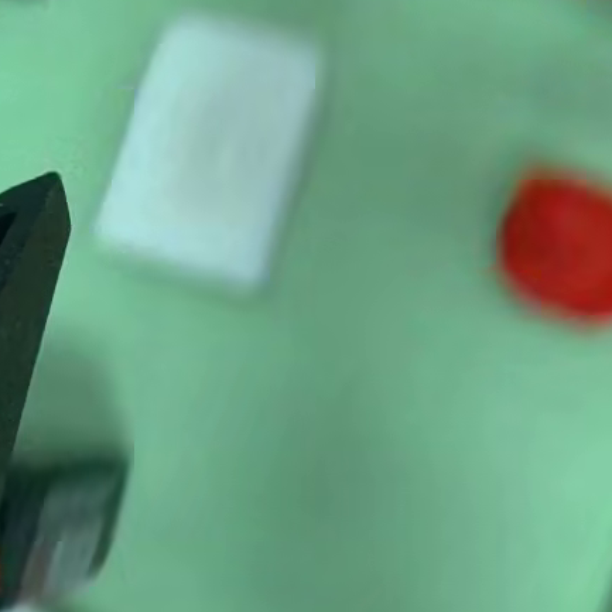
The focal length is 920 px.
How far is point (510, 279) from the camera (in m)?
0.295
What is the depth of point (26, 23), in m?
0.350
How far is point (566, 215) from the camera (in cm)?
27.8
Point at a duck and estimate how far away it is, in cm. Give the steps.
Location: (570, 246)
Endpoints: (550, 314), (600, 183)
Size in the image = sqrt((600 - 550)**2 + (314 - 183)**2) = 140 px
True size ~ 4.3 cm
Distance from the camera = focal length * true size / size in the image = 920 * 4.3 / 140 = 28.3 cm
